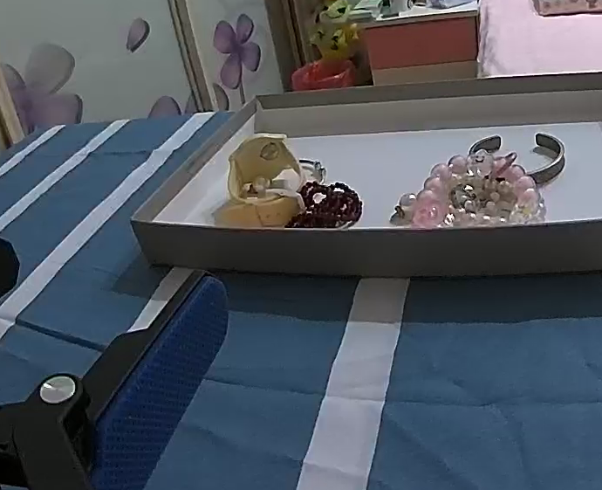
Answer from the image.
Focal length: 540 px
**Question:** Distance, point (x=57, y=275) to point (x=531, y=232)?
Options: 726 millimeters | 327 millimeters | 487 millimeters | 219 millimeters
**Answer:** 327 millimeters

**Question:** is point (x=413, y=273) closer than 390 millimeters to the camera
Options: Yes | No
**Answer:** Yes

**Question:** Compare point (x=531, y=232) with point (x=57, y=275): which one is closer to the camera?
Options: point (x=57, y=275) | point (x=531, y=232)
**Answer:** point (x=531, y=232)

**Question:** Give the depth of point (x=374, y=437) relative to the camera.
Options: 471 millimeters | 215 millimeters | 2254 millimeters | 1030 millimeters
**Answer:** 215 millimeters

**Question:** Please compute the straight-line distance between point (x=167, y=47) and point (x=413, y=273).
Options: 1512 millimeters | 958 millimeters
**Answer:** 1512 millimeters

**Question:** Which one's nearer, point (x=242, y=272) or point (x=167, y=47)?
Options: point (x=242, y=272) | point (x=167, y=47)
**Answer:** point (x=242, y=272)

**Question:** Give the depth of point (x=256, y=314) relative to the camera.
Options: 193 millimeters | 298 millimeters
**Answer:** 298 millimeters

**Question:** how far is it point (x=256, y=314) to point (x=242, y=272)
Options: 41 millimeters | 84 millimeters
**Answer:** 41 millimeters

